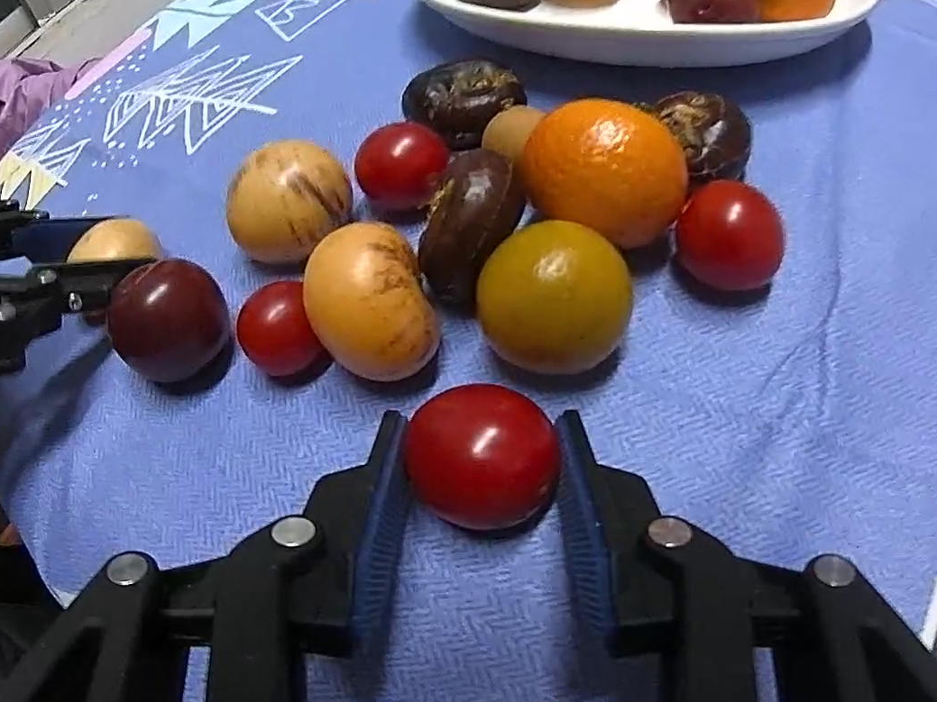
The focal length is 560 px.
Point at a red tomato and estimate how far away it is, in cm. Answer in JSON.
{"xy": [483, 456], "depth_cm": 10.3}
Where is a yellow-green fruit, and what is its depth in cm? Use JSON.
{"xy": [553, 298], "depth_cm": 12.0}
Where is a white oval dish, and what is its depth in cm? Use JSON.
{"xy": [862, 1], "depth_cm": 18.0}
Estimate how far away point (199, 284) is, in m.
0.15
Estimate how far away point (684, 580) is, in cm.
6.5
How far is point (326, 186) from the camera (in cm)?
16.1
